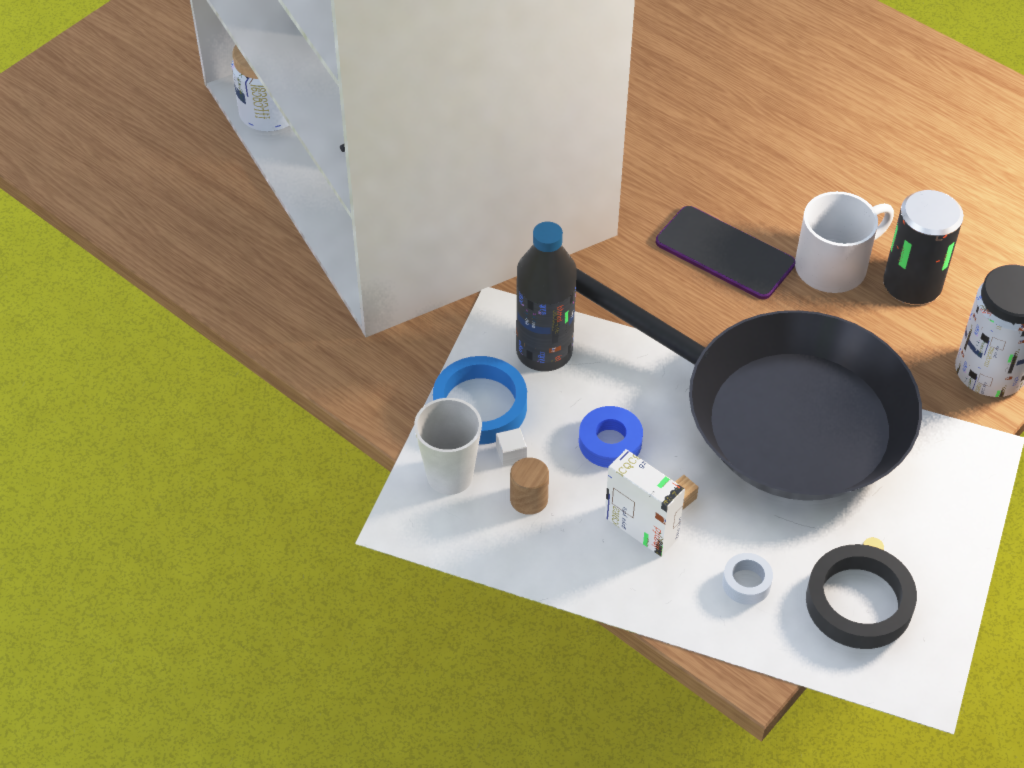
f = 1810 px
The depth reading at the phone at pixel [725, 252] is 6.7 feet.
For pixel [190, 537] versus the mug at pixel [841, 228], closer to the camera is the mug at pixel [841, 228].
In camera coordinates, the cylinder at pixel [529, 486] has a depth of 5.9 feet.
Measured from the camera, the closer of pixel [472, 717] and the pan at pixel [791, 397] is the pan at pixel [791, 397].
